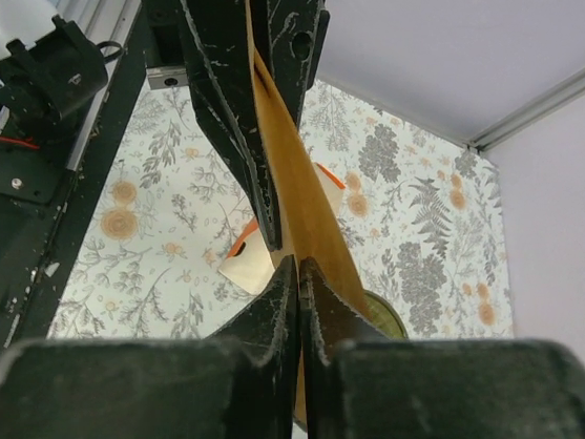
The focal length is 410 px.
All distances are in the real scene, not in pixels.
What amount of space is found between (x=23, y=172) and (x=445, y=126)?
76.5 centimetres

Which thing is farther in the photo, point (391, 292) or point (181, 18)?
point (391, 292)

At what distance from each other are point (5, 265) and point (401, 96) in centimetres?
70.7

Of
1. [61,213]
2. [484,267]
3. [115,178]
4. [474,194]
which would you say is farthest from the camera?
[474,194]

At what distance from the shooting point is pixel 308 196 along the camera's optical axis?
0.14 meters

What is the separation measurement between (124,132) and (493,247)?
0.67 m

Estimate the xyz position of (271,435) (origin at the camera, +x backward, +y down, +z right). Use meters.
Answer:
(-0.057, 0.030, -0.003)

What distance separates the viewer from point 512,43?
2.220 feet

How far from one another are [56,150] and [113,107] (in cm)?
10.2

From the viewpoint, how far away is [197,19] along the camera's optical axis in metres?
0.13

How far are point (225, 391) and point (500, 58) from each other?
824 mm

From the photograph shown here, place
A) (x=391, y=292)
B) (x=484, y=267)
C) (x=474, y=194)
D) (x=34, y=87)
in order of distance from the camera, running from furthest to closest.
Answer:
(x=474, y=194), (x=484, y=267), (x=391, y=292), (x=34, y=87)

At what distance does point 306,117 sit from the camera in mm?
677

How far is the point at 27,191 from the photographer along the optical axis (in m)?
0.45

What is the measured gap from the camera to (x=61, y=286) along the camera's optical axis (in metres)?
0.45

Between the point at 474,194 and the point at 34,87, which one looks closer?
the point at 34,87

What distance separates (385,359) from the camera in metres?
0.03

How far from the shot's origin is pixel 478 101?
80.6 centimetres

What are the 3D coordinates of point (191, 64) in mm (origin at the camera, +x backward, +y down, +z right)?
(-162, -61, -39)

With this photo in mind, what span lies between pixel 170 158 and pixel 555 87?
0.70m

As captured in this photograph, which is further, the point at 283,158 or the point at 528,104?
the point at 528,104

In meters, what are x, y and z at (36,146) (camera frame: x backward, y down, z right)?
(-0.464, -0.082, -0.287)

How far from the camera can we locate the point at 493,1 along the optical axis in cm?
61.4
